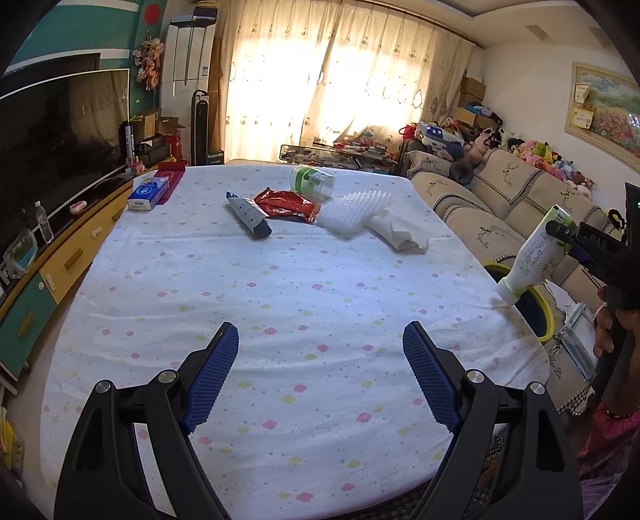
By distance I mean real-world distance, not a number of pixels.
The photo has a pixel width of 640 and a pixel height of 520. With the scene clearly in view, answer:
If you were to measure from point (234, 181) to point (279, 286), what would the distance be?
29.5 cm

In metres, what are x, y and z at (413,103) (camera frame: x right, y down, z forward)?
(1.138, -1.903, 2.325)

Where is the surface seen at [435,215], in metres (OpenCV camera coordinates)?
(0.251, -0.103, 0.477)

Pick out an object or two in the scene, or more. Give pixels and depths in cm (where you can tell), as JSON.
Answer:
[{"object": "tipped clear jar", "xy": [314, 182]}, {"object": "red wrapper", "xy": [288, 204], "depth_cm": 38.2}, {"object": "large black television", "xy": [60, 132]}, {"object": "tissue box", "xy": [148, 194], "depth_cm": 33.5}, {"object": "white bumpy sheet", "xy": [352, 212], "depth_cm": 37.3}, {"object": "flowered tablecloth", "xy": [280, 300], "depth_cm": 24.1}]

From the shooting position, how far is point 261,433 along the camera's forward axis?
0.139m

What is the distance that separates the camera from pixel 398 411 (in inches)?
6.45

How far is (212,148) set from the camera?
7.889 ft

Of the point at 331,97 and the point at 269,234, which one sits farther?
the point at 331,97

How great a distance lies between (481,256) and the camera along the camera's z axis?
108.9cm

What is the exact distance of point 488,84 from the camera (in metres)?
1.820

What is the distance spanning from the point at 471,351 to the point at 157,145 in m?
2.333

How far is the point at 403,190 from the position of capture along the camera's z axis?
20.94 inches

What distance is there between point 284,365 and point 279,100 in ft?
9.603

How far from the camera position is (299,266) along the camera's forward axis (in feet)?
0.946

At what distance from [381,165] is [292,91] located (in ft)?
4.367

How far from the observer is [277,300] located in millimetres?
242

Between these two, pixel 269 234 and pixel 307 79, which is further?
pixel 307 79

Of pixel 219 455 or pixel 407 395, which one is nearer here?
pixel 219 455
